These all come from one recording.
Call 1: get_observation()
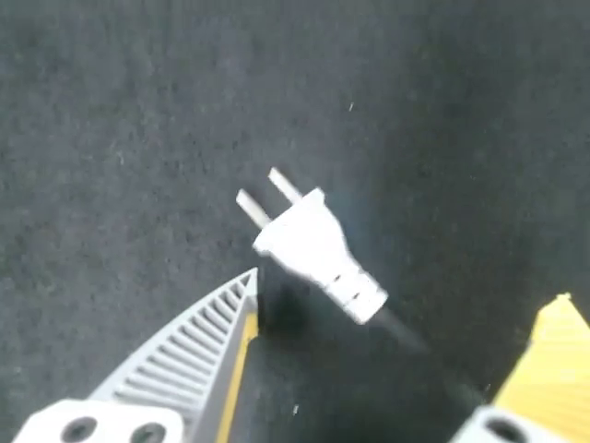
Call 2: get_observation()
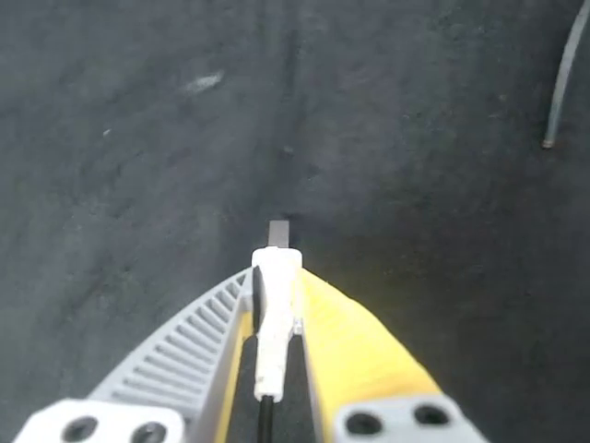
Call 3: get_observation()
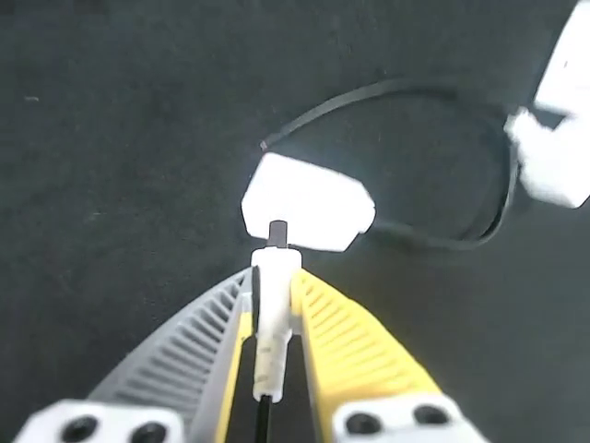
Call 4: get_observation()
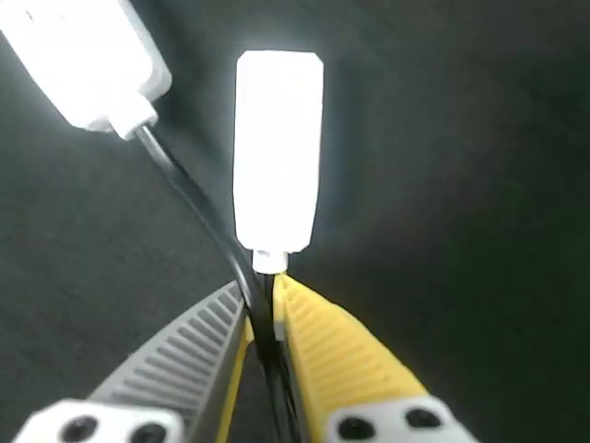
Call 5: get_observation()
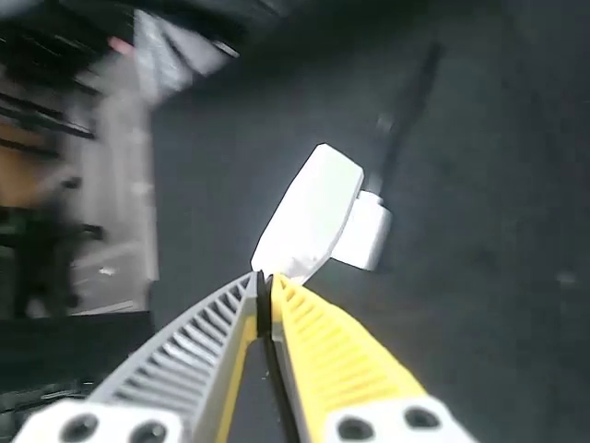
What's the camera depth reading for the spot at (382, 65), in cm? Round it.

35 centimetres or so.

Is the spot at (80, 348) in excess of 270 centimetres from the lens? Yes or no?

no

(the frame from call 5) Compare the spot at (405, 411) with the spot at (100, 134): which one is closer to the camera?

The spot at (405, 411) is nearer.

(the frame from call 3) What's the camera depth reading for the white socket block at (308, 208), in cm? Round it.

That's 15 centimetres.

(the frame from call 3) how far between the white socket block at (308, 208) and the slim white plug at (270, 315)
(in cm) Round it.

Estimated: 4 centimetres.

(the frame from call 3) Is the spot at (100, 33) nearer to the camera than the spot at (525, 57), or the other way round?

The spot at (100, 33) is closest.

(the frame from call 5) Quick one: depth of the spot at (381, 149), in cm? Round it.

34 centimetres.

